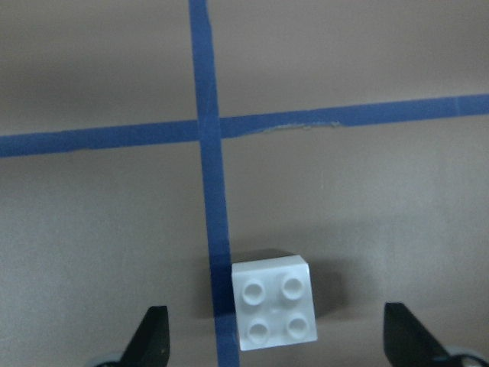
the white block at (272, 290) distance (gripper tips) = 1.9 cm
